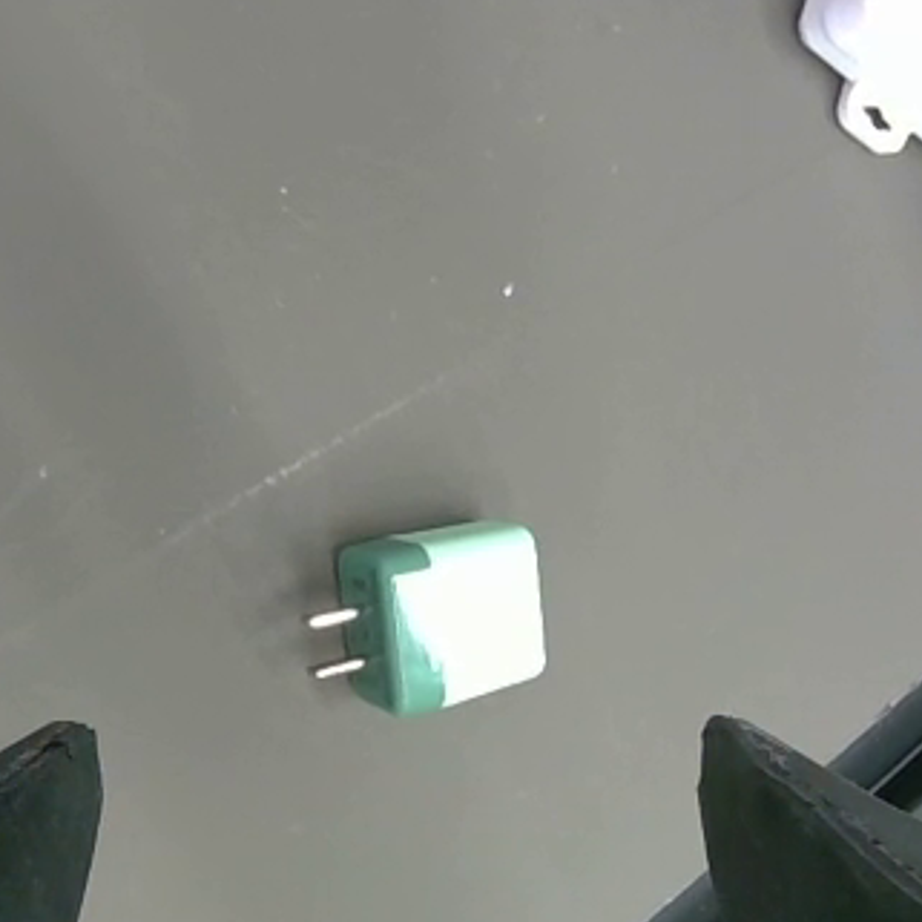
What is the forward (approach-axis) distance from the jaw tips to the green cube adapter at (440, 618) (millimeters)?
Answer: Estimated 90 mm.
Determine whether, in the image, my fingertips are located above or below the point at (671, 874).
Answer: The fingertips appear above the point at (671, 874) in the image.
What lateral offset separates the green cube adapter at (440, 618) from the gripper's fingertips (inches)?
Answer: I'd say 0.4 in to the right.
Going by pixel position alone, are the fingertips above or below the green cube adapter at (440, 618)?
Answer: In the photo, the fingertips are below the green cube adapter at (440, 618).
